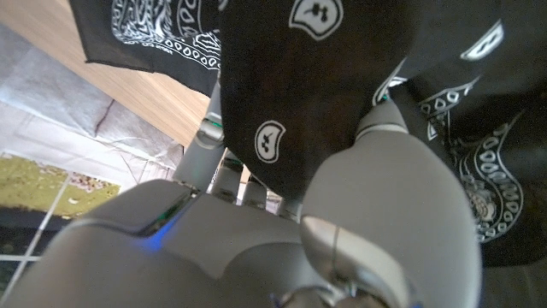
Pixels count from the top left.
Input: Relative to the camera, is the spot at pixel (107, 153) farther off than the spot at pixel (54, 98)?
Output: Yes
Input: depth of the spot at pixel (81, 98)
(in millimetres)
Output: 402 mm
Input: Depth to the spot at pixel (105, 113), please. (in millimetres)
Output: 437 mm
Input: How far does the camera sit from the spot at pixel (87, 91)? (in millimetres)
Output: 411 mm
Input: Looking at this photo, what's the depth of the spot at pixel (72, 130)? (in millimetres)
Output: 391 mm
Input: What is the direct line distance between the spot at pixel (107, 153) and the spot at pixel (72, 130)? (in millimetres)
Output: 71 mm
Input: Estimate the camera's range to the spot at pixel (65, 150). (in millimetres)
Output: 383 mm
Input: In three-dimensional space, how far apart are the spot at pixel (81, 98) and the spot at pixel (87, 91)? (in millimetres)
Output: 19 mm
